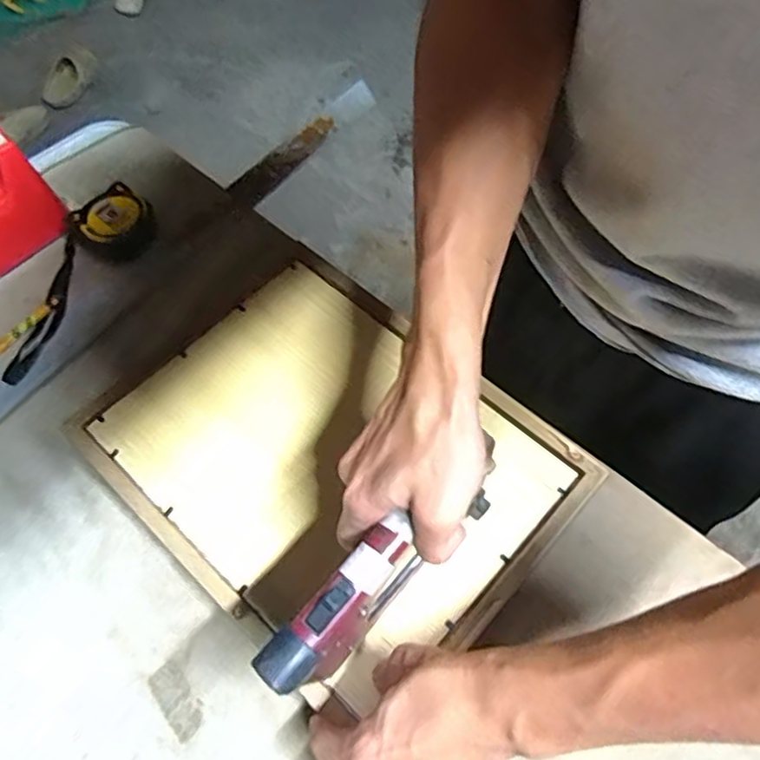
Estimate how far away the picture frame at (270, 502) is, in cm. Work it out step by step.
Endpoints: (212, 324), (488, 626)
Physical size ≈ 31.4 cm
Size in the image = √((488 - 212)² + (626 - 324)²) = 409 px
Focal length ≈ 640 px
Distance = focal length · physical size / size in the image = 640 · 31.4 / 409 = 49.1 cm
